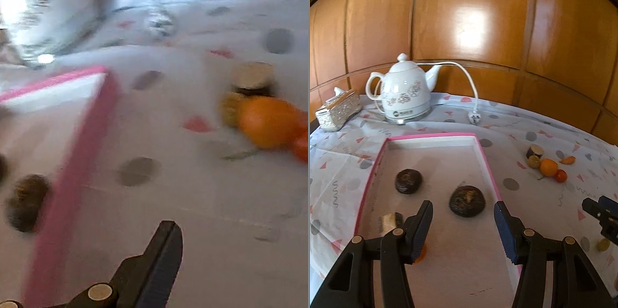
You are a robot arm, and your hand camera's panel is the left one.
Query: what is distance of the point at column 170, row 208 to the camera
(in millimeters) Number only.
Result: 219
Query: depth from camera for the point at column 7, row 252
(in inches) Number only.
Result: 9.5
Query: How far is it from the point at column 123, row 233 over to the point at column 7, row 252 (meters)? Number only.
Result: 0.105
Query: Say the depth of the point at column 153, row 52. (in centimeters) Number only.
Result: 34.1
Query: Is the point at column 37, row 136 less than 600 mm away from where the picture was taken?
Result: Yes
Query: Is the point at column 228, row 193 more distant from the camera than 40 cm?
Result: No
